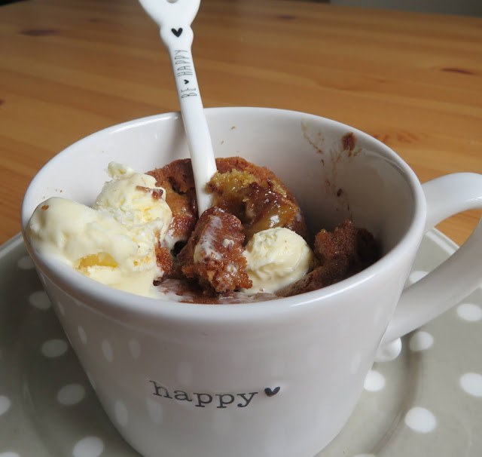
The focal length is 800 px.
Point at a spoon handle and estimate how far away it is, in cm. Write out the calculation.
Position in the image: (190, 109)
Opposite edges: (175, 28), (208, 206)
Size in the image = √((208 - 175)² + (206 - 28)²) = 181 px
Physical size ≈ 5.4 cm
Distance from the camera = focal length × physical size / size in the image = 800 × 5.4 / 181 = 23.9 cm
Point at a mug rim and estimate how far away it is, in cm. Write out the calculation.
Position in the image: (220, 311)
Opposite edges: (39, 266), (422, 221)
Size in the image = √((422 - 39)² + (266 - 221)²) = 386 px
Physical size ≈ 8.1 cm
Distance from the camera = focal length × physical size / size in the image = 800 × 8.1 / 386 = 16.8 cm
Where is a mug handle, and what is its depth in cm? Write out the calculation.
Position in the image: (454, 266)
Opposite edges: (391, 358), (474, 174)
Size in the image = √((474 - 391)² + (358 - 174)²) = 202 px
Physical size ≈ 5.2 cm
Distance from the camera = focal length × physical size / size in the image = 800 × 5.2 / 202 = 20.6 cm
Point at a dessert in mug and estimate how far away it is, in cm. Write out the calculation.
Position in the image: (198, 247)
Opposite edges: (29, 223), (376, 250)
Size in the image = √((376 - 29)² + (250 - 223)²) = 348 px
Physical size ≈ 9.3 cm
Distance from the camera = focal length × physical size / size in the image = 800 × 9.3 / 348 = 21.4 cm
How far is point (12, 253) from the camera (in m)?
0.262
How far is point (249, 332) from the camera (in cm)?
16.6
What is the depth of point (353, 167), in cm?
23.2
